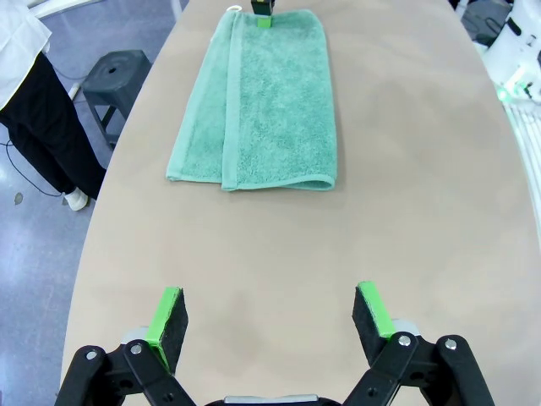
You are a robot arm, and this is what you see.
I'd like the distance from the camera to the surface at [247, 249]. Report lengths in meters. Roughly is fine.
Approximately 0.32 m.
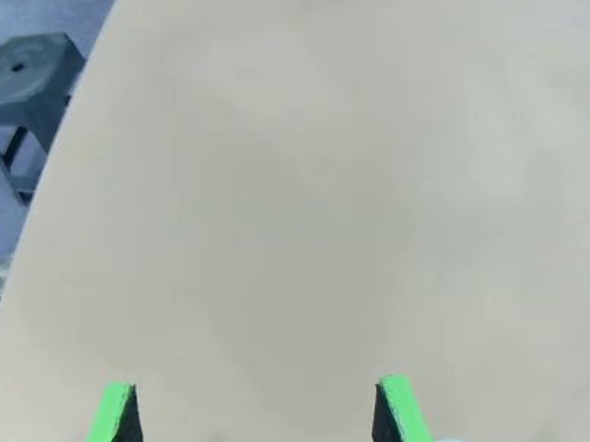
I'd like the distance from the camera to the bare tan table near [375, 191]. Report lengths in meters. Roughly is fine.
Approximately 0.37 m.
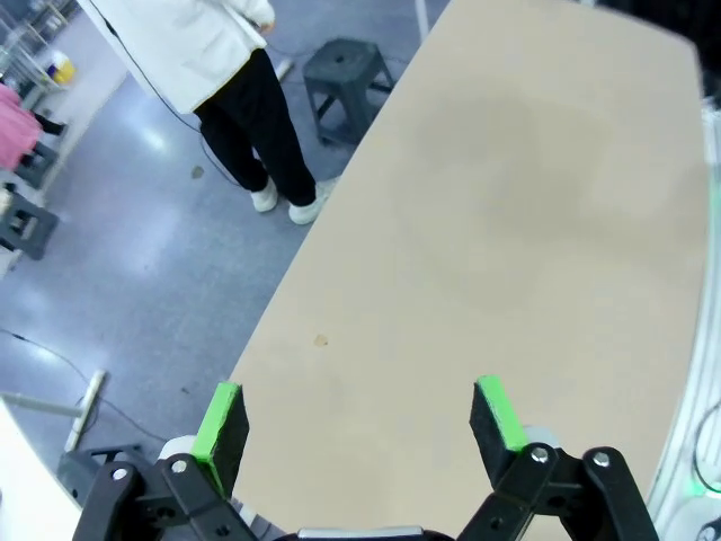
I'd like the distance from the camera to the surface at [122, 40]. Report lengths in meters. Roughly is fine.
Approximately 0.87 m.
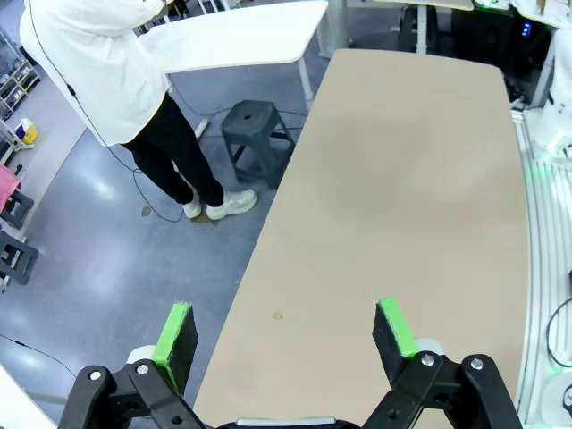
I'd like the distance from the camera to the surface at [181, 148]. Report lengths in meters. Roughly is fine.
Approximately 1.40 m.
